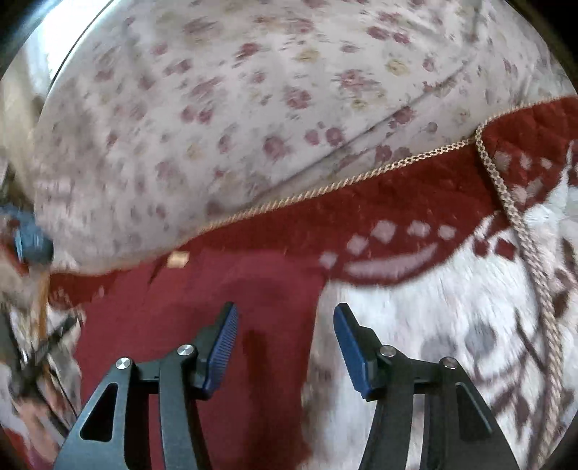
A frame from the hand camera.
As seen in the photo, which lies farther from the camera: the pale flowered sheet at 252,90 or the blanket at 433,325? My answer is the pale flowered sheet.
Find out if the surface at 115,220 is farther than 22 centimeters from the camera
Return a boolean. True
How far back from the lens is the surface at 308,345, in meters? It's roughly 0.137 meters from the lens.
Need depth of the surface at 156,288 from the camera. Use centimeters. It's roughly 24.5 centimeters from the lens.
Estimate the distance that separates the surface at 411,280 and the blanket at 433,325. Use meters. The distance is about 0.039 meters.
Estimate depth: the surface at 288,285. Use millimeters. 162 millimeters or so.
